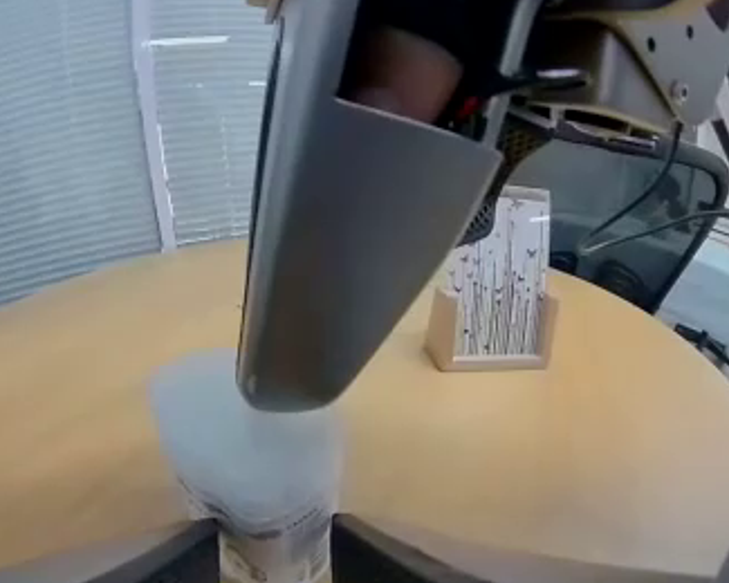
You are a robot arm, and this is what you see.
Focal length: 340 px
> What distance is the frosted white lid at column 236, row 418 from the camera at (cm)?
9.3 centimeters.
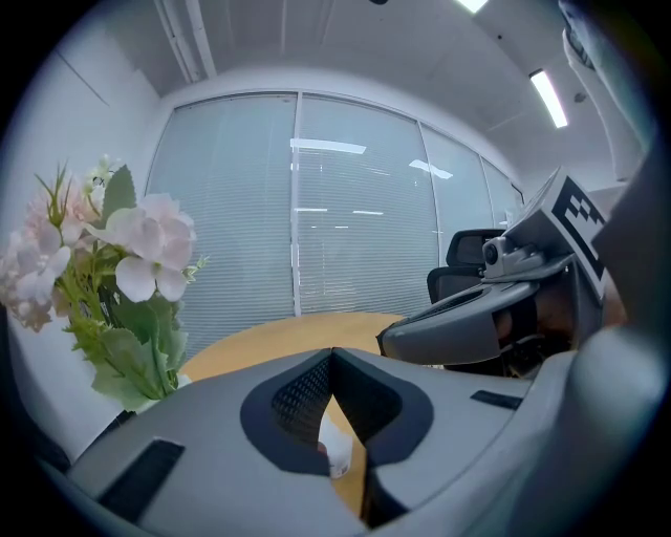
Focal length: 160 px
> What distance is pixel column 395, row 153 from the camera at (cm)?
102.5 centimeters.
